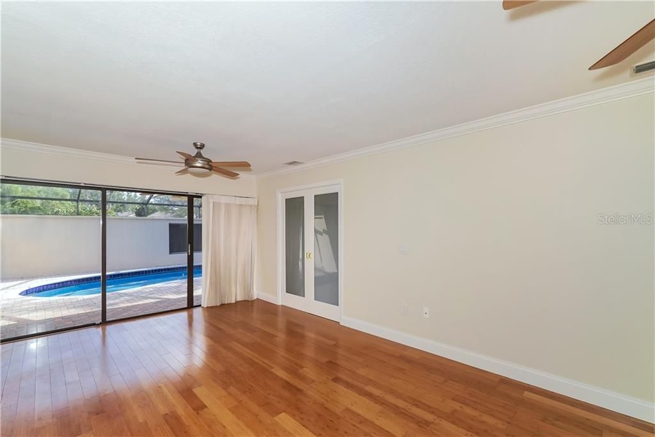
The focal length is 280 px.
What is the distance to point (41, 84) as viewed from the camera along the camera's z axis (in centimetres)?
221

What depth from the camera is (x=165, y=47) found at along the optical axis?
5.78ft

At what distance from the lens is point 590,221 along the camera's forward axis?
2.44 meters

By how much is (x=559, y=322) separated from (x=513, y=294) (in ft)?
1.34

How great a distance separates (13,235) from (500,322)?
255 inches

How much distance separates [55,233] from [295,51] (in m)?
5.02

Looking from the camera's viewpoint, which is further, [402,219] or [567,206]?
[402,219]

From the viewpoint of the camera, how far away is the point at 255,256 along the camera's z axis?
6.10 meters

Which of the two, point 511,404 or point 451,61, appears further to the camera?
point 511,404

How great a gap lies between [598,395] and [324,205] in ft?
12.5

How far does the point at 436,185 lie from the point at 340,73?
1937 millimetres

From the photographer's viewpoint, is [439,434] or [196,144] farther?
[196,144]

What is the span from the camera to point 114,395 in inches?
99.1

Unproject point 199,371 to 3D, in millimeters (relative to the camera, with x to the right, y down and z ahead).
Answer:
(-1362, 1623, 2936)

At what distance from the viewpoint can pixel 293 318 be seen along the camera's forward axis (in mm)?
4723

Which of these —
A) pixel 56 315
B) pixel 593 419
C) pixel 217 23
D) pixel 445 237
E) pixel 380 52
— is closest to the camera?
pixel 217 23

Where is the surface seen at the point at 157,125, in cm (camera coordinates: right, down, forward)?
(-189, -104, 308)

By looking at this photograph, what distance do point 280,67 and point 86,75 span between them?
1487 millimetres

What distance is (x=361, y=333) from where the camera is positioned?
4043mm

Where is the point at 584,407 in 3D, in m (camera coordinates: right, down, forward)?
(2.18, 1.61, 2.35)

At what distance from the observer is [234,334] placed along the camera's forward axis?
13.0ft

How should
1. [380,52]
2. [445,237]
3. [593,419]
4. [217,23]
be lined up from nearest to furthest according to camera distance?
[217,23]
[380,52]
[593,419]
[445,237]

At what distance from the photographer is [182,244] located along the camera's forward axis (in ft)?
18.0
